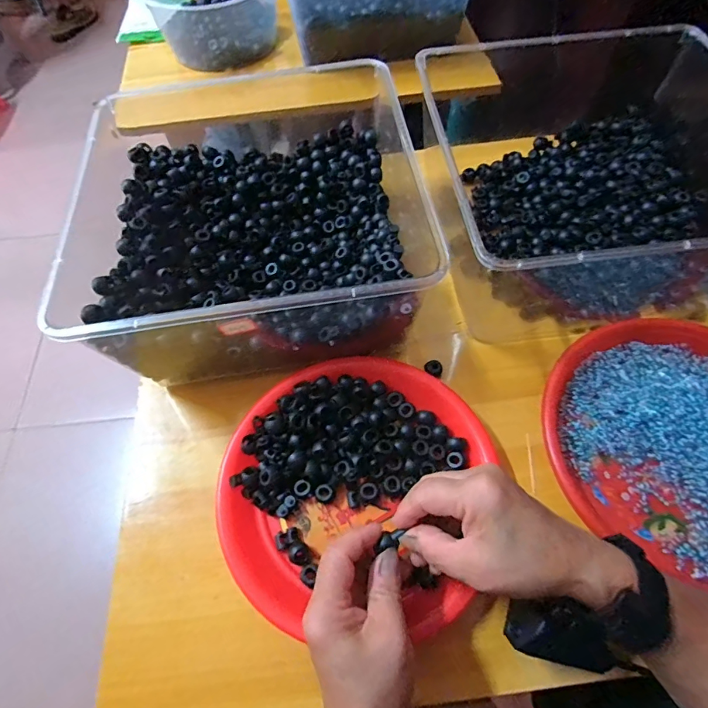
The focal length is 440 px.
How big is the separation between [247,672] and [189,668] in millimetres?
44

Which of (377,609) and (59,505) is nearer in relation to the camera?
(377,609)

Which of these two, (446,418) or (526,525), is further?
(446,418)

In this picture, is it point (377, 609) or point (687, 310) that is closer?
point (377, 609)

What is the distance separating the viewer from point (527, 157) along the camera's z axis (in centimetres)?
55.2

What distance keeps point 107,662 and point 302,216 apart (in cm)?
45.2

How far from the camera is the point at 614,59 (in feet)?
1.753

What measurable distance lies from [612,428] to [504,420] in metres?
0.092

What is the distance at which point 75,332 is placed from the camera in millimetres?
308

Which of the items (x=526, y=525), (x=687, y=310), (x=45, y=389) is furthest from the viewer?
(x=45, y=389)

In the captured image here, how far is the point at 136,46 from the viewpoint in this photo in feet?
2.522

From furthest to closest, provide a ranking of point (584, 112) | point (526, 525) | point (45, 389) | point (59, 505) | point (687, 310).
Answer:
1. point (45, 389)
2. point (59, 505)
3. point (584, 112)
4. point (687, 310)
5. point (526, 525)

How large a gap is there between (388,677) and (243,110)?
85.3cm

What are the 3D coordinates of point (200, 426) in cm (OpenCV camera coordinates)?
(-15.0, 7.1, 42.9)

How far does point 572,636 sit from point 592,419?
0.183 metres

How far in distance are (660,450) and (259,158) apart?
503 mm

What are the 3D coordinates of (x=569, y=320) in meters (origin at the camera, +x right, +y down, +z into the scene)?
(0.223, -0.035, 0.453)

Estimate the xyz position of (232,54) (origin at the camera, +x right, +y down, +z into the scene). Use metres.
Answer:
(-0.199, -0.487, 0.712)

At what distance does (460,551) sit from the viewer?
26.4cm

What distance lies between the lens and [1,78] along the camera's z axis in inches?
64.54

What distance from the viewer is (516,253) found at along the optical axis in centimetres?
49.1

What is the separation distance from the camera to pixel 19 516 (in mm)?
887

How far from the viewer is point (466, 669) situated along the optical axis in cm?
31.9
